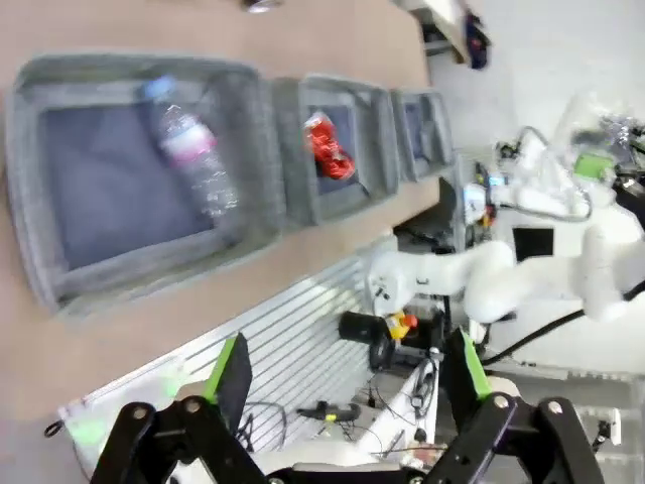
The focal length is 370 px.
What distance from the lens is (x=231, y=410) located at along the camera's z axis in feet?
0.364

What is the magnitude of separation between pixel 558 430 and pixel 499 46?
152.63 inches

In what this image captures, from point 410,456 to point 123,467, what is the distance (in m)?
1.381

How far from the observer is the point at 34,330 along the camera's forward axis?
26.8 centimetres

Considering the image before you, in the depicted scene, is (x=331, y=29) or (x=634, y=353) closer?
(x=331, y=29)

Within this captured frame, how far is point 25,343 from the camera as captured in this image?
258mm

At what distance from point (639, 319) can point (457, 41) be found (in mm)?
3331

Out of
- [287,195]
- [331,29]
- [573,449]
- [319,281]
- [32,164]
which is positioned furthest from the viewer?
[319,281]

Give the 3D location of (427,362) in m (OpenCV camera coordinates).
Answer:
(0.371, 0.424, 1.268)

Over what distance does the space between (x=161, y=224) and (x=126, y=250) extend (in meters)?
0.053

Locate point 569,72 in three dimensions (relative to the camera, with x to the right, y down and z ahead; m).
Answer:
(2.304, -1.666, 2.630)

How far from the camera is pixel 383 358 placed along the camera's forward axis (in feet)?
3.716

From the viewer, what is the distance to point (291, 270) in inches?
22.90

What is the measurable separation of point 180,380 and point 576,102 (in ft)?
2.220

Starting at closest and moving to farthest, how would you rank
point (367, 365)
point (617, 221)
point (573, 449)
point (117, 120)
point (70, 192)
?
1. point (573, 449)
2. point (70, 192)
3. point (117, 120)
4. point (367, 365)
5. point (617, 221)

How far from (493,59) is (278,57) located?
3.423 m

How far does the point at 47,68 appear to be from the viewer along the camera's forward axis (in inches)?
8.30

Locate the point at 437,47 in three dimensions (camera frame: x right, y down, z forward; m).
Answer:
(0.950, -1.716, 2.714)

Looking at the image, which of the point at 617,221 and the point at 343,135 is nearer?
the point at 343,135

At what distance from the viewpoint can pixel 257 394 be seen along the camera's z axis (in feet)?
2.370

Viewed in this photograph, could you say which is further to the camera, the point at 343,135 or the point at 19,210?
the point at 343,135

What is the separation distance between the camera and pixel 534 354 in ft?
12.007

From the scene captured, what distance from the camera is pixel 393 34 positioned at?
84.6cm
